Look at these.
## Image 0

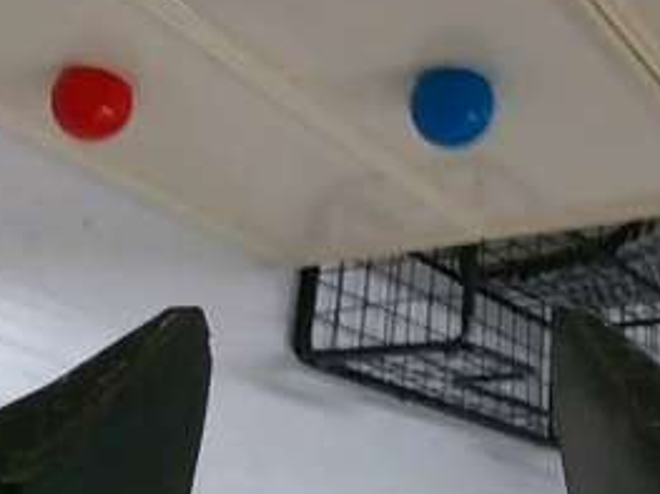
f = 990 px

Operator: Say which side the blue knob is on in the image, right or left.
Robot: right
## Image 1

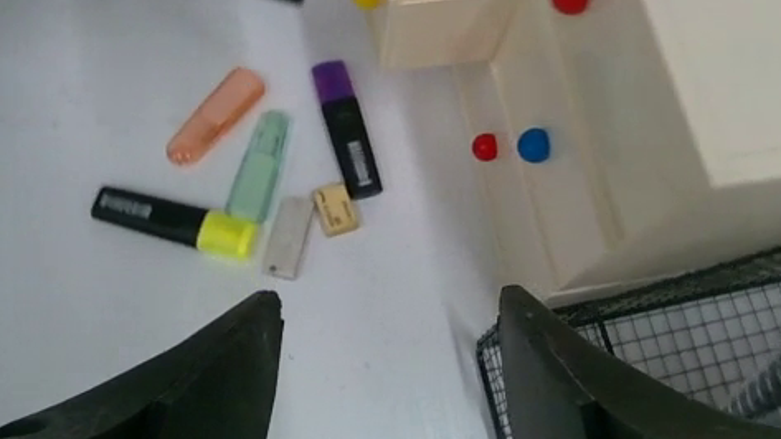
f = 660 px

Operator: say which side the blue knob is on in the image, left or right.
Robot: right
